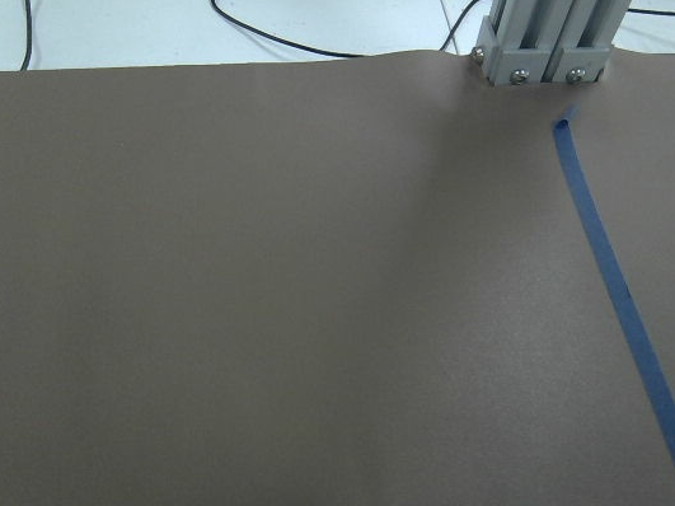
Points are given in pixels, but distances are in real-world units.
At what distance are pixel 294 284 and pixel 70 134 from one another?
0.14m

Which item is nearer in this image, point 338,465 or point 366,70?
point 338,465

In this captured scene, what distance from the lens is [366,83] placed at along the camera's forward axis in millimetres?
334

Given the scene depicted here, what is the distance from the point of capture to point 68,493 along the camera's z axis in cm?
20.9

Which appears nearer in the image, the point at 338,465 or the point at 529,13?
the point at 338,465

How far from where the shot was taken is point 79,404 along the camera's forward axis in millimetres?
227

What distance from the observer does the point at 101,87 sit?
32.6cm

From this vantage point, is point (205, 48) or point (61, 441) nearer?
point (61, 441)

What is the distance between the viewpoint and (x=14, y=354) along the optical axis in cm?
23.8

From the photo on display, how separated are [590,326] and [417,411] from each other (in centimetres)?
8.8

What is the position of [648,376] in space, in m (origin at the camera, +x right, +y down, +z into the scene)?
(0.130, 0.052, 0.240)

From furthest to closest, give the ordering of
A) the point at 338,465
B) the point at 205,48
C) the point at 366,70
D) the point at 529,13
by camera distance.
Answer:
1. the point at 205,48
2. the point at 366,70
3. the point at 529,13
4. the point at 338,465

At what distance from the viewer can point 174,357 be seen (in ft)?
0.78

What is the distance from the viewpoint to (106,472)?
0.699 feet

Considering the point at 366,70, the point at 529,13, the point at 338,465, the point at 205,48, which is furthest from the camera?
the point at 205,48

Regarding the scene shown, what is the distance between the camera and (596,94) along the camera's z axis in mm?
334

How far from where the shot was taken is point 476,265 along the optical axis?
26.8 cm

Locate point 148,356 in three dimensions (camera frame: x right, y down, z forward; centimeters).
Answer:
(-7.6, 4.2, 23.9)

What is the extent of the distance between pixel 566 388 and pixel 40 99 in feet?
0.97

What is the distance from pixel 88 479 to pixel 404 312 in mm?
137

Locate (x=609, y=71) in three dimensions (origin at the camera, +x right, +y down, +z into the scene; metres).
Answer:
(0.159, -0.106, 0.343)

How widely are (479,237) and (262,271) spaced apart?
0.336 ft

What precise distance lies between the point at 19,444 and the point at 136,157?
144 mm
